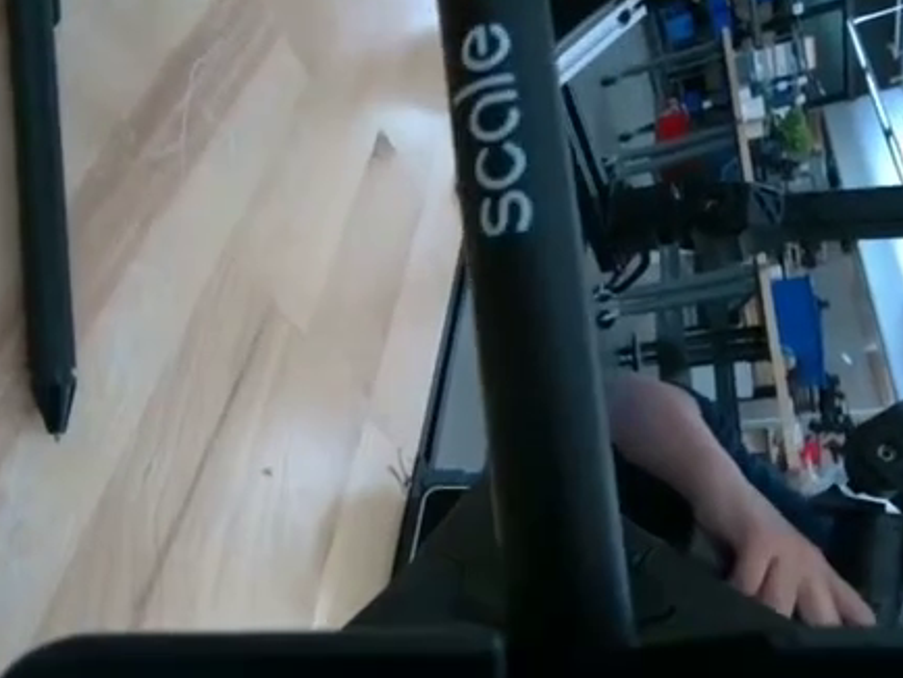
The up/down move of the end effector in its own frame that lines it up with the slim black pen @ <40, 211> is 36 mm up.
Aligning the TCP with the slim black pen @ <40, 211> requires a shift to the left.
Relative to the camera, the slim black pen @ <40, 211> sits at a depth of 155 mm.
